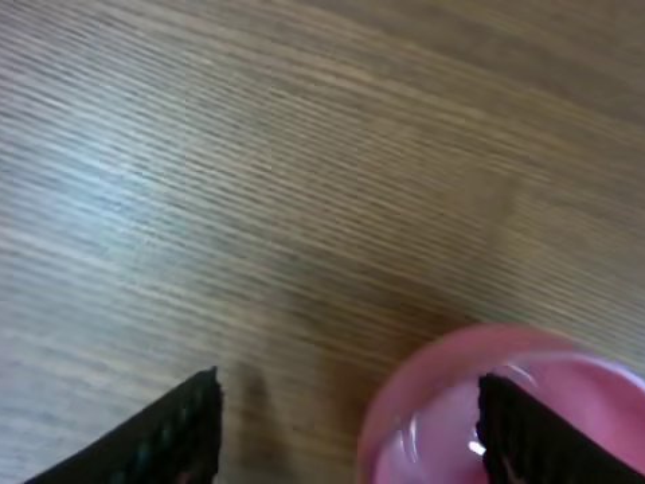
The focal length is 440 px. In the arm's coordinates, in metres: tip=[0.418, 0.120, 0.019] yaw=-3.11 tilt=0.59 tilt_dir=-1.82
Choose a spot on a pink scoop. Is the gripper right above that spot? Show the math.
Pink scoop: pixel (421, 448)
Going straight down, the gripper lands at: (334, 370)
Error right in the picture ≈ 0.025 m
Error up in the picture ≈ -0.023 m
Picture right, in the arm's axes = (cos(yaw), sin(yaw)) = (cos(-3.11), sin(-3.11)) = (-1.000, -0.032)
Picture up, in the arm's axes = (-sin(yaw), cos(yaw)) = (0.032, -1.000)
Move = error right × picture right + error up × picture up = 0.025 × (-1.000, -0.032) + (-0.023) × (0.032, -1.000) = (-0.026, 0.022) m
Target = tip + move = (0.418, 0.120) + (-0.026, 0.022) = (0.392, 0.142) m
Distance to move = √((-0.026)² + 0.022²) = 0.034 m
Lined up (within 0.02 m)? 0.034 ≥ 0.02, so no
